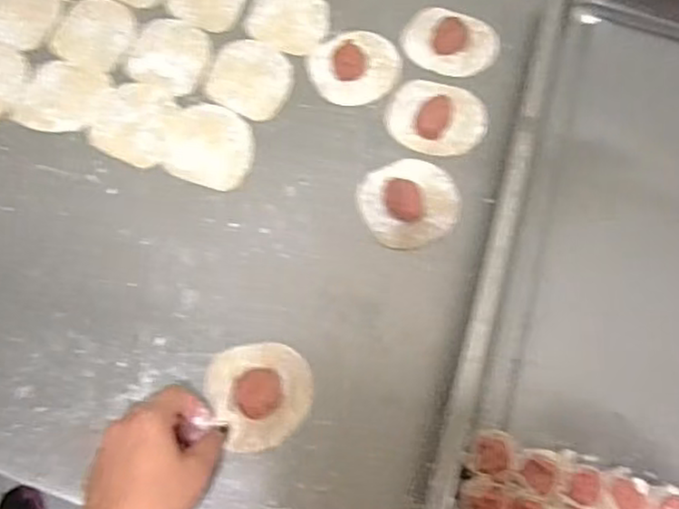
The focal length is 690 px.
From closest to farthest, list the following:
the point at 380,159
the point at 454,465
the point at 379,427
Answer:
the point at 454,465 → the point at 379,427 → the point at 380,159

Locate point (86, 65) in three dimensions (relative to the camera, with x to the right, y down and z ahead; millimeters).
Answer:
(-234, -175, 614)

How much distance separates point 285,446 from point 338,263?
0.149m

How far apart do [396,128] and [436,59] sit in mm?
90

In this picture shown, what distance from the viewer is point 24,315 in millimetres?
523

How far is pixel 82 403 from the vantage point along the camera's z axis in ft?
1.649

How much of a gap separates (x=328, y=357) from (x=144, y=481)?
169 millimetres

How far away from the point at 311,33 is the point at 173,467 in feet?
1.346

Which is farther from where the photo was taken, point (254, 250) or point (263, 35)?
point (263, 35)

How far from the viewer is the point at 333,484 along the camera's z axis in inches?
19.51

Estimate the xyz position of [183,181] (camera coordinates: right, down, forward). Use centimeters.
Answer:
(-13.2, -6.2, 57.3)

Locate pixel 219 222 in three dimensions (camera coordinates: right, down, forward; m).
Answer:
(-0.099, -0.027, 0.562)

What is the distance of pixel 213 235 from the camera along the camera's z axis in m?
0.557

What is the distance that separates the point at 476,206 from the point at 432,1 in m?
0.232

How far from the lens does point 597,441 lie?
533 mm

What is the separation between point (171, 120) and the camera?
0.598 m

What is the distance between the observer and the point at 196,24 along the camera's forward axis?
2.106 feet

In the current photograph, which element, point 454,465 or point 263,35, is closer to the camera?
point 454,465

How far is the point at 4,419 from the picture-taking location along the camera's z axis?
0.493 metres

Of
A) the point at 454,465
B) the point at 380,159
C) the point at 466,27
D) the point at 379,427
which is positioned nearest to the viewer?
the point at 454,465

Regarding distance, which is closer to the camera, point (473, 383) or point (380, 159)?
point (473, 383)

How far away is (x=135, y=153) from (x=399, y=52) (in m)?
0.261

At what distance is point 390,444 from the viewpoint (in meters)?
0.510
